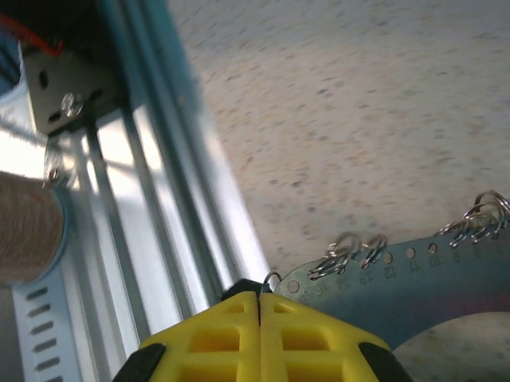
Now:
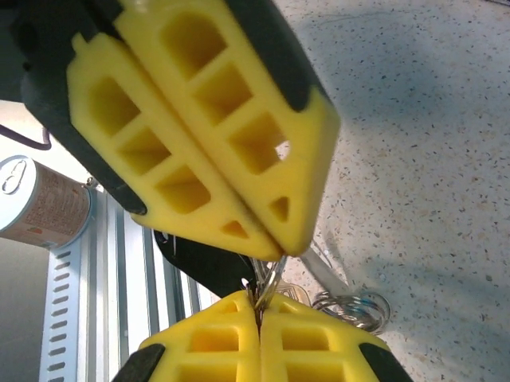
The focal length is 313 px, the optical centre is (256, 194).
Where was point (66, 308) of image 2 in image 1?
[60, 375]
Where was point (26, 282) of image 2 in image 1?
out of view
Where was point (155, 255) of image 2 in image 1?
[188, 280]
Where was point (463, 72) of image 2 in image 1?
out of view
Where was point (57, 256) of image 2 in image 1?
[27, 297]
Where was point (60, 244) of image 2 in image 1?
[28, 280]
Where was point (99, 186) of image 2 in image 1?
[71, 182]
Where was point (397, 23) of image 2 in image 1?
out of view
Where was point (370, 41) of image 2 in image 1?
out of view
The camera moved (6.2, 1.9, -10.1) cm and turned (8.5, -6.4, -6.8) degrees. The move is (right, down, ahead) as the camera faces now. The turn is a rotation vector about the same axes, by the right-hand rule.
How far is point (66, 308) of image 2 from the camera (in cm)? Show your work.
Same point in image 1: (60, 375)
Lens distortion: small
Without the rotation = (60, 375) rotated by (-8.5, 6.4, 6.8) degrees = (67, 403)
Parallax in y = 403 - 308 = 95 px
Pixels from centre = 403 - 194 = 209 px
Depth = (focal length × move down - pixels from centre × move ahead) / parallax = (313 × 1.9 - 209 × (-10.1)) / 95 = (594.7 - (-2110.9)) / 95 = 2705.6 / 95 = 28.5 cm
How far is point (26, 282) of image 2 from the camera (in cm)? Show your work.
Same point in image 1: out of view, so can't triangulate
Depth ≈ 31.2 cm
